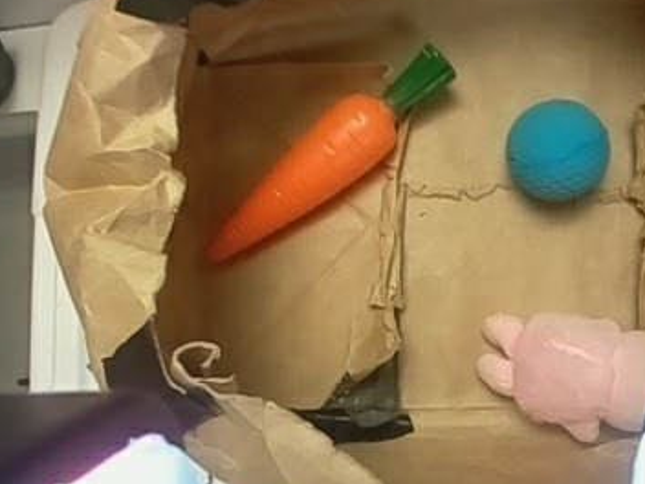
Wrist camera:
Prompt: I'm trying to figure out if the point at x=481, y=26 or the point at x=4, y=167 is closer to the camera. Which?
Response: point at x=481, y=26

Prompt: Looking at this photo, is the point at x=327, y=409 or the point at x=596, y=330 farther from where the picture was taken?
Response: point at x=327, y=409

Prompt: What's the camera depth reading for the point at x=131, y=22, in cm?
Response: 17

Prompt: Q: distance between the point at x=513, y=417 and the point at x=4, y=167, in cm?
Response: 30

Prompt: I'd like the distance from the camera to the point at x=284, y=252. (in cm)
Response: 27

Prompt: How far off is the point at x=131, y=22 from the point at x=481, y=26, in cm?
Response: 15

